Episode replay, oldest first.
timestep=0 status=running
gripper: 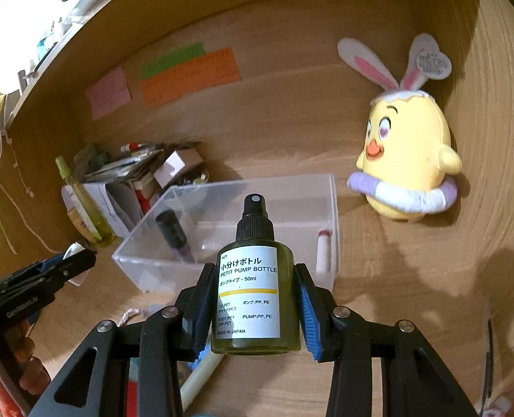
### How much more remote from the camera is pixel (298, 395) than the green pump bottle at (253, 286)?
49mm.

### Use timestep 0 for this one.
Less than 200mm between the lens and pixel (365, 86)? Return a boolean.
False

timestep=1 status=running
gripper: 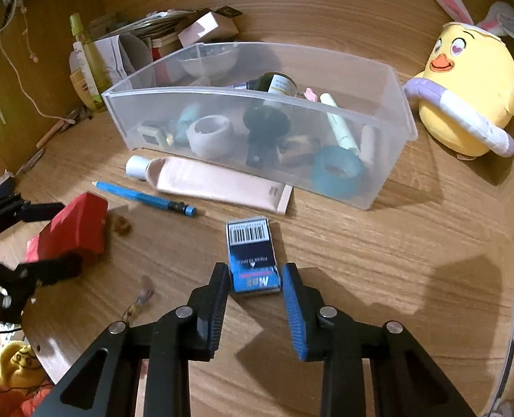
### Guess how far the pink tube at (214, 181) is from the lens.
164mm.

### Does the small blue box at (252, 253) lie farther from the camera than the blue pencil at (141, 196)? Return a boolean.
False

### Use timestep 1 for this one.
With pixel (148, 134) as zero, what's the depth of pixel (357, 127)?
-88mm.

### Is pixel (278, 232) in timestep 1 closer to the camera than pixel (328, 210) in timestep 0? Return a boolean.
True

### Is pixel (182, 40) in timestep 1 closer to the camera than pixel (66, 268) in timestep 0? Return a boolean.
False

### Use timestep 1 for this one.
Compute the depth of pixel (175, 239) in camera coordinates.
148mm.

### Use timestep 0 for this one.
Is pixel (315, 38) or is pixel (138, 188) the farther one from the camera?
Pixel (138, 188).

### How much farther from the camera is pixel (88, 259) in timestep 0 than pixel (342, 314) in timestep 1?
90mm.

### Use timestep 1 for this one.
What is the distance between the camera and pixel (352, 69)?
197mm.

